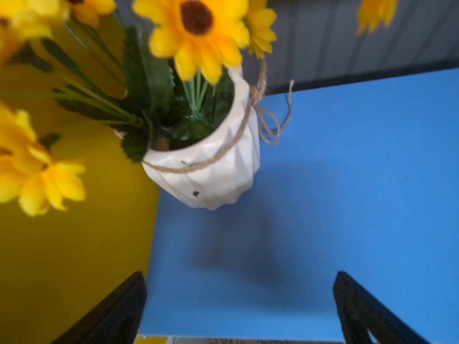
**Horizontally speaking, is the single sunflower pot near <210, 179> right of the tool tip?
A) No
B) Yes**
A)

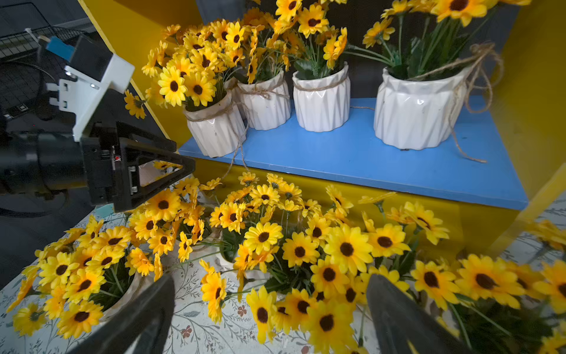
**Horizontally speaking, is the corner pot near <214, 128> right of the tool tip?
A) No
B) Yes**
A)

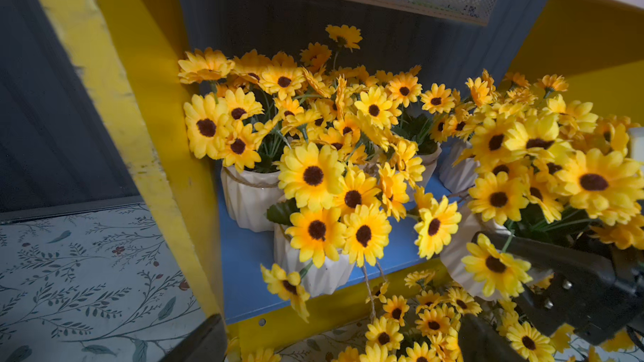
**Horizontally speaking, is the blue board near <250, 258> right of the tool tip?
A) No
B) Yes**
A)

